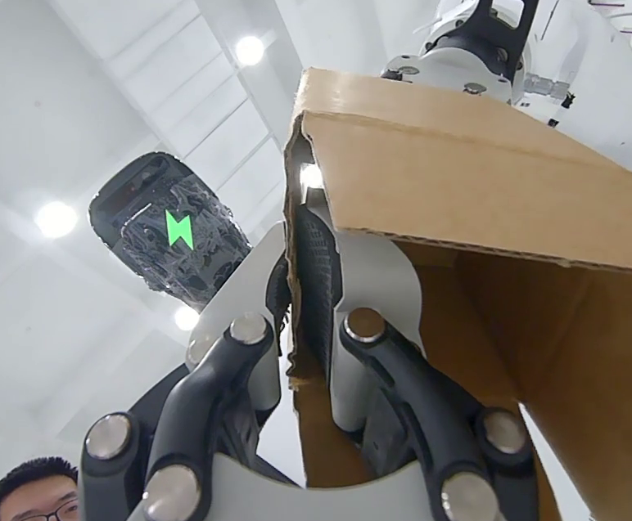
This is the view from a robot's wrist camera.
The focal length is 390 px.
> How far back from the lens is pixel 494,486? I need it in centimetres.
6.4 centimetres
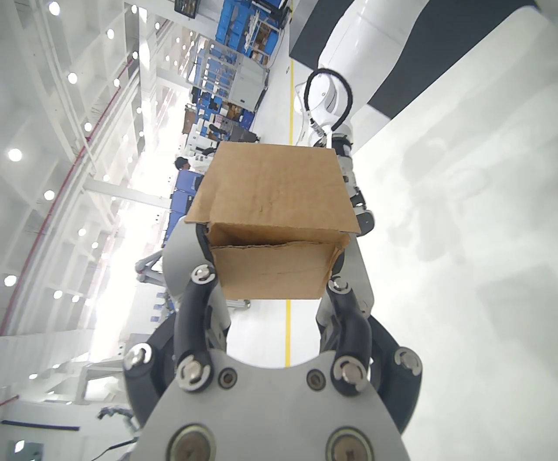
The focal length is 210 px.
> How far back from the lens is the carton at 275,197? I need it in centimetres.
11.0 centimetres
